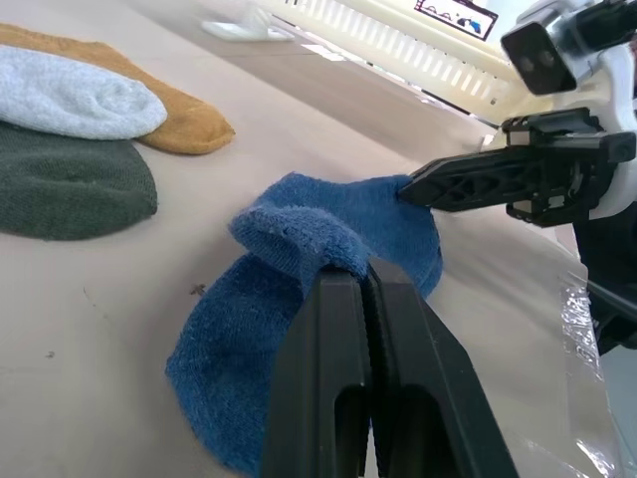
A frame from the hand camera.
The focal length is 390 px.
The surface at (39, 410) is at a depth of 10cm.
In camera coordinates, the surface at (548, 160) has a depth of 19cm.
In camera coordinates, the surface at (225, 82) has a depth of 33cm.
distance from the surface at (225, 82) to the surface at (548, 160) is roughly 25cm
The range from the camera to the surface at (531, 243) is 29cm.
Measured from the camera, the surface at (91, 356) is 11cm away.
From where the picture was taken, the surface at (125, 132) is about 20cm away.
